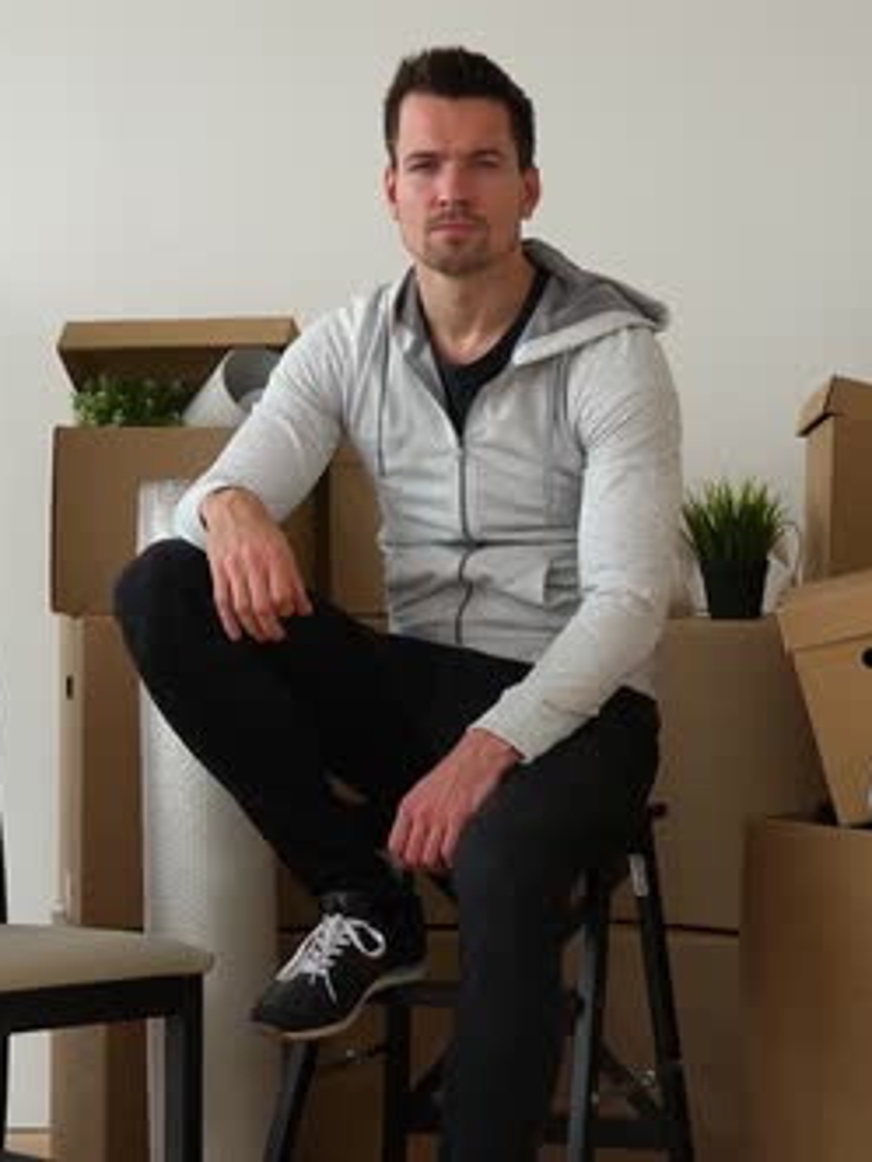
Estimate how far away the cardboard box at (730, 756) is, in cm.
301.8
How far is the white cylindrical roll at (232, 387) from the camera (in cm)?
318.9
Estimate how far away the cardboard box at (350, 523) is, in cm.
314.1
